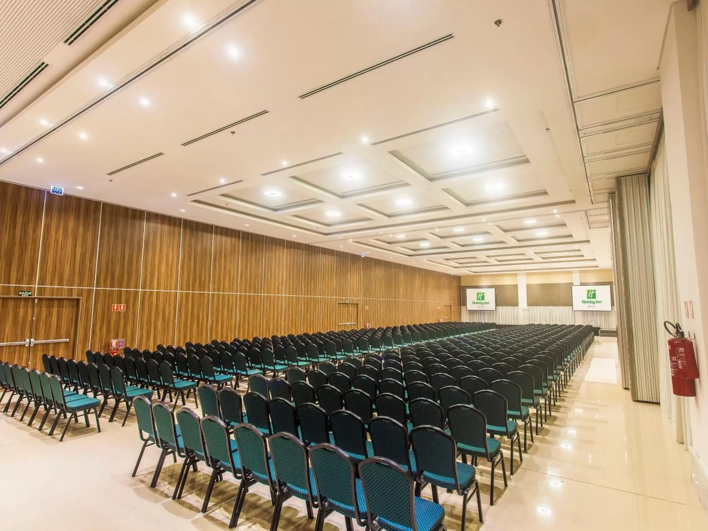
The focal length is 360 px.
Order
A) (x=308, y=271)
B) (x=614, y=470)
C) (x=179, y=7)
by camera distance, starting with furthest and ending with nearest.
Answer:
(x=308, y=271) → (x=614, y=470) → (x=179, y=7)

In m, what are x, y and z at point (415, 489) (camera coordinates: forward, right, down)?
(3.32, 0.57, 2.06)

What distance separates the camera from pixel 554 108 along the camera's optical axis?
5.17 m

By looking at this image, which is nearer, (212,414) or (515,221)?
(212,414)

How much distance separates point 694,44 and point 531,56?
146 cm

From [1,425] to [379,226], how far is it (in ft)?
35.1

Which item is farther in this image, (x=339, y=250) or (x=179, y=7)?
(x=339, y=250)

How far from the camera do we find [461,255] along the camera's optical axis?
786 inches

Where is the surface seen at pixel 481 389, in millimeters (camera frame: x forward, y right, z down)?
(4889, 1750, 1689)

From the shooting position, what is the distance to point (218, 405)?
4.66 metres

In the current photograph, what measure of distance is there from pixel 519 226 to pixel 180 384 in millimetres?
11978

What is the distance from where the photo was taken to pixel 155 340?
1113 centimetres

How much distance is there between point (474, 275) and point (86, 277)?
26649 millimetres

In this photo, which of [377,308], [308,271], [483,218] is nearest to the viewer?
[483,218]

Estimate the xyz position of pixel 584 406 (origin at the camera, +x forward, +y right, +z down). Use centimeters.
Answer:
(708, 459, 282)

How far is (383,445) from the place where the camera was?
10.7ft

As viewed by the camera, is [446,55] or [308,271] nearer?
[446,55]

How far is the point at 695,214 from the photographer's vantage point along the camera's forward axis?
10.2ft

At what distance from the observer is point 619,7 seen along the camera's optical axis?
3409mm

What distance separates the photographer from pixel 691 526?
10.2 feet

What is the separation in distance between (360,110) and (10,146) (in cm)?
648

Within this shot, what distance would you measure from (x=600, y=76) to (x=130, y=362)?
925 centimetres

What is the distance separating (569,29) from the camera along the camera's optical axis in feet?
12.2
